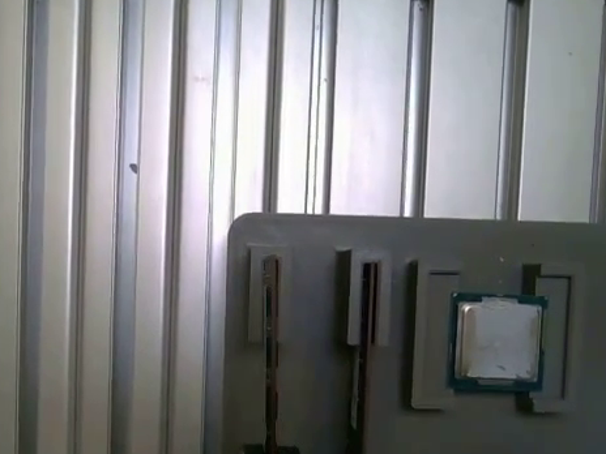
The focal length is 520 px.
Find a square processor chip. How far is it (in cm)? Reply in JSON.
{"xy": [496, 355], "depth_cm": 19.4}
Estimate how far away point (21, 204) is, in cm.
21.3
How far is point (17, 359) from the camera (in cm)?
21.5
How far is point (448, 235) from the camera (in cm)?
20.3
